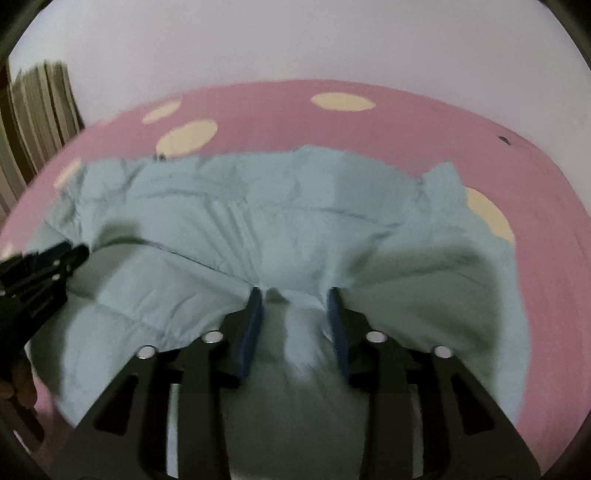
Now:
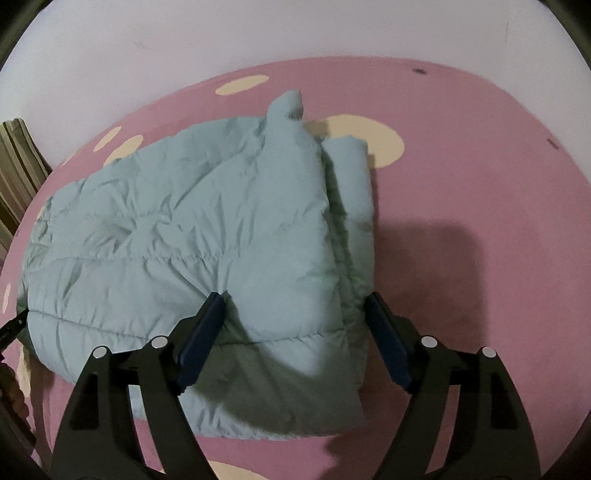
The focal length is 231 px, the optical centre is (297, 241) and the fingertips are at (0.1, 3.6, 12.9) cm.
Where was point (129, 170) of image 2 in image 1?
[229, 182]
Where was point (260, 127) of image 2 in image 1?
[418, 196]
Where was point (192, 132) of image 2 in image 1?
[344, 166]
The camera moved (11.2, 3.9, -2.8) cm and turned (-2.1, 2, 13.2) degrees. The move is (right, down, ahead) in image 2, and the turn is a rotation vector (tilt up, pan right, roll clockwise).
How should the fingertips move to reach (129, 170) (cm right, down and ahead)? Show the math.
Match in image 1: (229, 182)
Lens distortion: too large to triangulate
Estimated depth: about 18.7 cm
Right of the camera: about -17.7 cm
Down from the camera: about -7.4 cm
Offset = (right, down, depth) - fingertips = (-17.7, -7.4, 18.7) - (0.1, 3.6, 12.9) = (-17.8, -11.0, 5.8) cm
Would the fingertips close on that exact spot? no
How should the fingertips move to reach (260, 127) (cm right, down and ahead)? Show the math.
Match in image 1: (418, 196)
Lens distortion: too large to triangulate
Estimated depth: about 18.2 cm
Right of the camera: about -3.2 cm
Down from the camera: about -9.9 cm
Offset = (right, down, depth) - fingertips = (-3.2, -9.9, 18.2) - (0.1, 3.6, 12.9) = (-3.3, -13.5, 5.3) cm
Would the fingertips close on that exact spot? no
